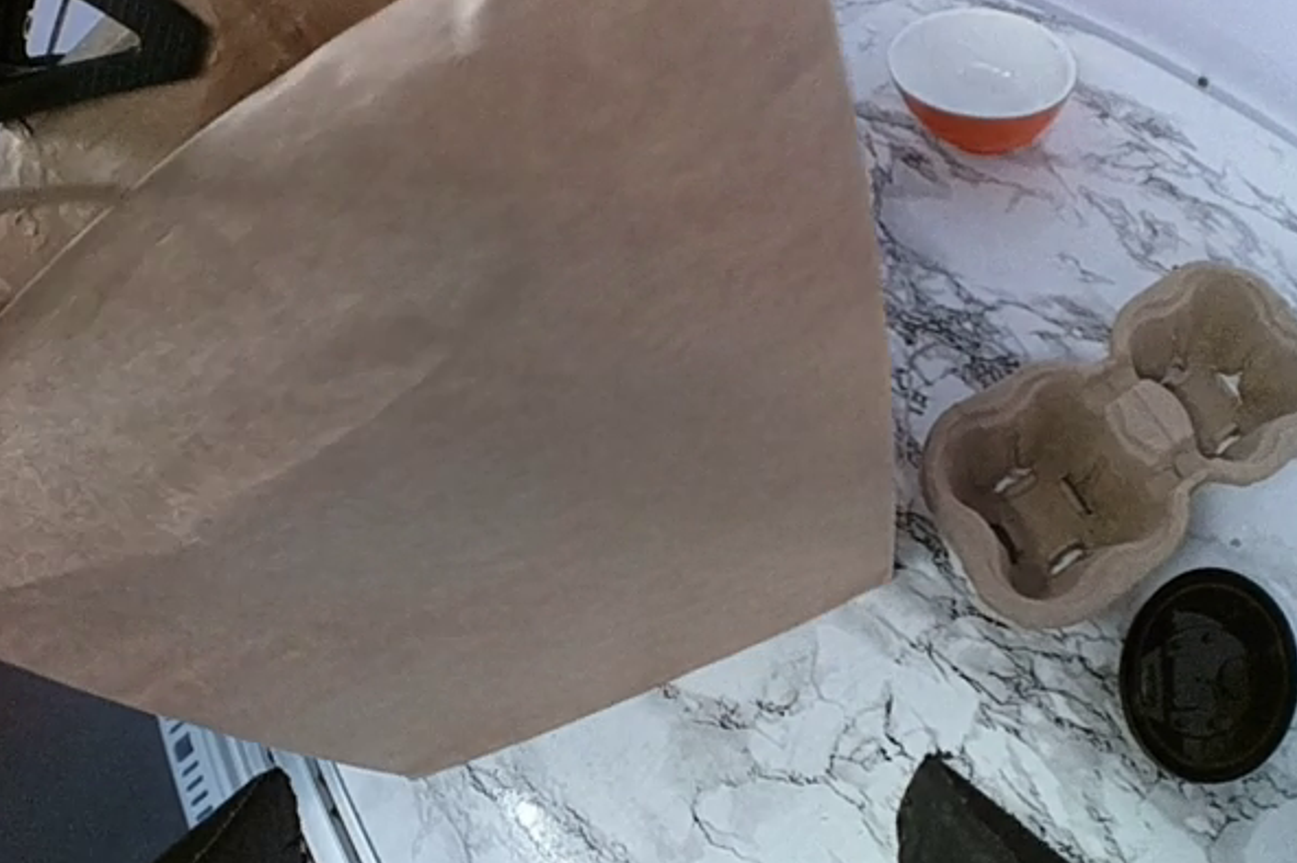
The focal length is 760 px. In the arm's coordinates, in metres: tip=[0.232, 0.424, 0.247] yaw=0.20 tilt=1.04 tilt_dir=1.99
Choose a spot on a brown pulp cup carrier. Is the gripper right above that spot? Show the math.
Brown pulp cup carrier: pixel (1061, 476)
Going straight down, the gripper lands at: (791, 831)
Gap right in the image ≈ 0.143 m
Gap up in the image ≈ 0.132 m
Image right, in the arm's axes = (cos(yaw), sin(yaw)) = (cos(0.20), sin(0.20)) = (0.980, 0.199)
Image up, in the arm's axes = (-sin(yaw), cos(yaw)) = (-0.199, 0.980)
Move = gap right × image right + gap up × image up = 0.143 × (0.980, 0.199) + 0.132 × (-0.199, 0.980) = (0.114, 0.158) m
New position = tip + move = (0.232, 0.424) + (0.114, 0.158) = (0.346, 0.582) m
Length of the move = √(0.114² + 0.158²) = 0.195 m
Lined up (within 0.02 m)? 0.195 ≥ 0.02, so no
